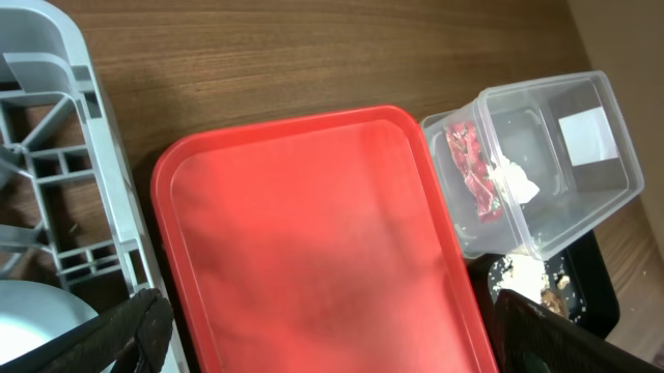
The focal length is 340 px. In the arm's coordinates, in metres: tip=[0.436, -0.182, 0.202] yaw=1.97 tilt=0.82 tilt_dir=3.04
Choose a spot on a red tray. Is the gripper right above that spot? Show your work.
Red tray: pixel (310, 238)
Going straight down, the gripper lands at: (214, 280)
Offset right in the picture ~ 0.087 m
Offset up in the picture ~ 0.038 m
Picture right, in the arm's axes = (cos(yaw), sin(yaw)) = (cos(1.97), sin(1.97)) = (-0.389, 0.921)
Picture up, in the arm's axes = (-sin(yaw), cos(yaw)) = (-0.921, -0.389)
Move = offset right * picture right + offset up * picture up = 0.087 * (-0.389, 0.921) + 0.038 * (-0.921, -0.389) = (-0.069, 0.065) m
Goal = tip + move = (0.436, -0.182) + (-0.069, 0.065) = (0.367, -0.117) m
Length of the move = sqrt((-0.069)**2 + 0.065**2) = 0.095 m
Lined up (within 0.02 m)? 0.095 >= 0.02, so no
